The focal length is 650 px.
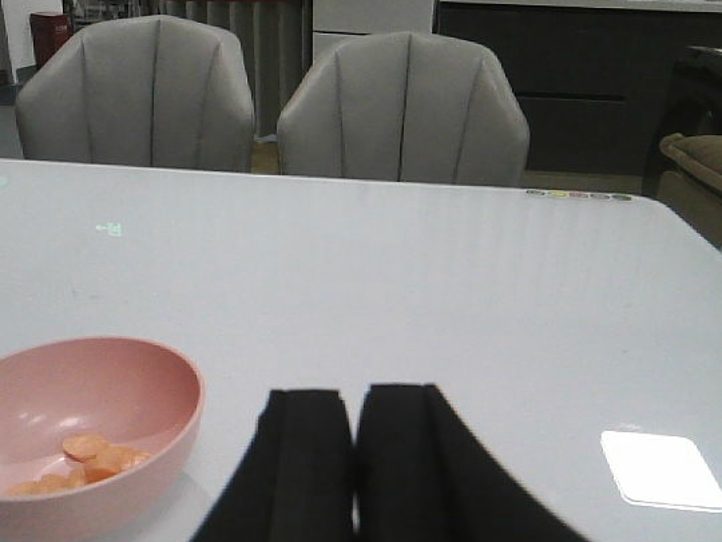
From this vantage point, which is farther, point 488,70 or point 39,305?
point 488,70

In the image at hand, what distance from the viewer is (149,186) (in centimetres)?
85.1

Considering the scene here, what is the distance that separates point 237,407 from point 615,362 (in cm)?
28.5

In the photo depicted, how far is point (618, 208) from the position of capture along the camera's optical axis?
2.722ft

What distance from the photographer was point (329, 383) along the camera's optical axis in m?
0.460

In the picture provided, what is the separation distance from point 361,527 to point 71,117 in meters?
1.323

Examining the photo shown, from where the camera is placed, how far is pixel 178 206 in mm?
784

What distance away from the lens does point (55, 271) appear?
0.609 m

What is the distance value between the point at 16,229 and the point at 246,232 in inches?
9.62

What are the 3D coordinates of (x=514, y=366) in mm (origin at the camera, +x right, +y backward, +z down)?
(114, -493, 71)

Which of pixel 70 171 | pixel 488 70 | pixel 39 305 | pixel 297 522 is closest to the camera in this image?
pixel 297 522

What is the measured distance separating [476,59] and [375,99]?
0.199 m

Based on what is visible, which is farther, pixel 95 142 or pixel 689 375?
pixel 95 142

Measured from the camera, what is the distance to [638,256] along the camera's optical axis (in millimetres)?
695

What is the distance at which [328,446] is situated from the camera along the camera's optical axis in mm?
95

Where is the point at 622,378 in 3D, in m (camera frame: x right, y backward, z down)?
(0.190, -0.487, 0.078)

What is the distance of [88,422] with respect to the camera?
39.2cm

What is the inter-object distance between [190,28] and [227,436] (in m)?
1.074

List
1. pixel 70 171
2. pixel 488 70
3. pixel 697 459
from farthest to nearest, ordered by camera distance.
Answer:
pixel 488 70
pixel 70 171
pixel 697 459

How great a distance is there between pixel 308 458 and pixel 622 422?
396 millimetres

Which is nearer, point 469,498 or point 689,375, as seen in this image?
point 469,498

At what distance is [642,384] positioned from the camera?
479 millimetres

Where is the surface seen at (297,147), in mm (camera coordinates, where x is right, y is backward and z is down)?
(-115, -1183, -224)
